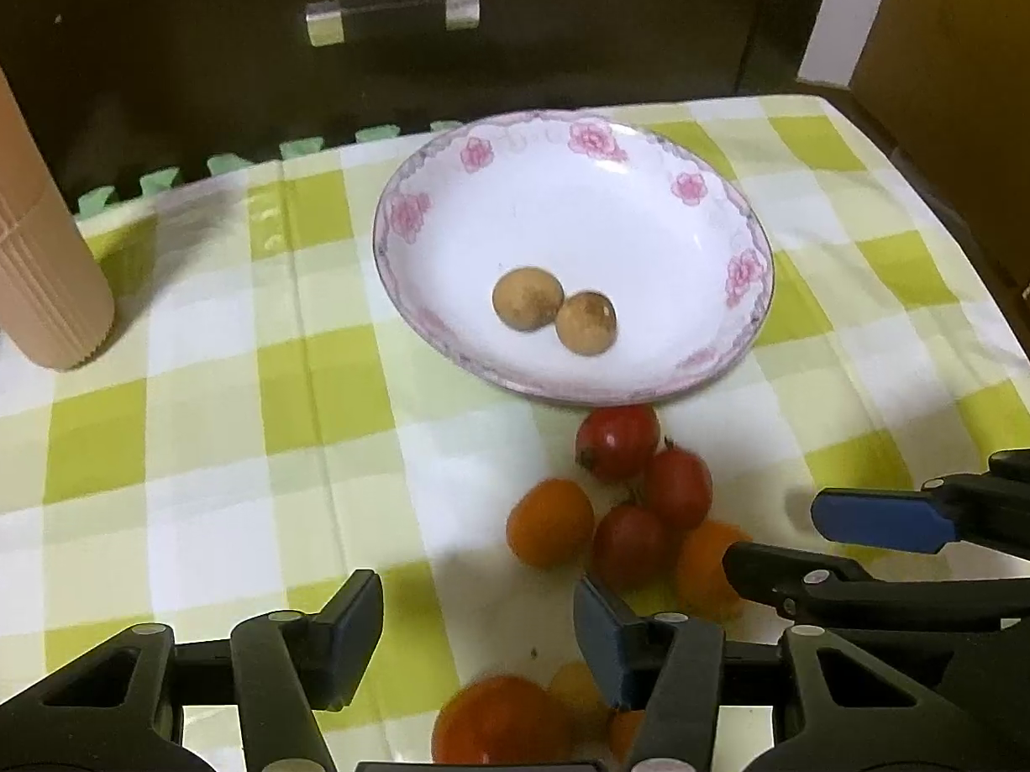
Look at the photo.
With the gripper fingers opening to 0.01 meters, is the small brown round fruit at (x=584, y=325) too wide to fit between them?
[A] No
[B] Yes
[B] Yes
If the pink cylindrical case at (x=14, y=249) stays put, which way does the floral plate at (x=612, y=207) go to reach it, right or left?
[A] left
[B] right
[A] left
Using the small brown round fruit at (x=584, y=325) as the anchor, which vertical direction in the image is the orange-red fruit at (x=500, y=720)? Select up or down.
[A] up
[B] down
[B] down
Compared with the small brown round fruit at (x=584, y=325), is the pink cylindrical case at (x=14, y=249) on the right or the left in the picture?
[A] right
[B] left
[B] left
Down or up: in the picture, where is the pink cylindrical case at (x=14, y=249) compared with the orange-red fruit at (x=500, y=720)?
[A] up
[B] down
[A] up
